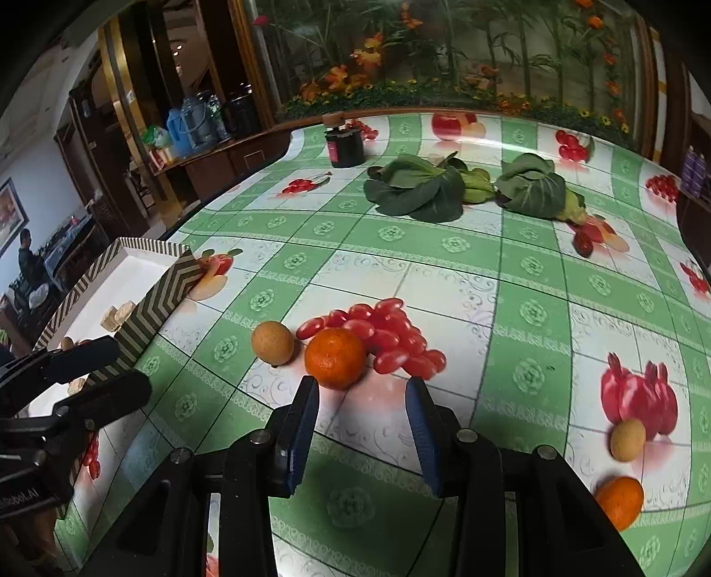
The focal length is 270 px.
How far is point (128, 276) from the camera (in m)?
0.28
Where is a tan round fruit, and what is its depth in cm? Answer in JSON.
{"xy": [272, 342], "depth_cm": 15.2}
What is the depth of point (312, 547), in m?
0.09
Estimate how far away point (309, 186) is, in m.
0.35
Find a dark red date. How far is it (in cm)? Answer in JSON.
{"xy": [583, 242], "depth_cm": 18.1}
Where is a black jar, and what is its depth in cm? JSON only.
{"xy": [345, 144], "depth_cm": 35.6}
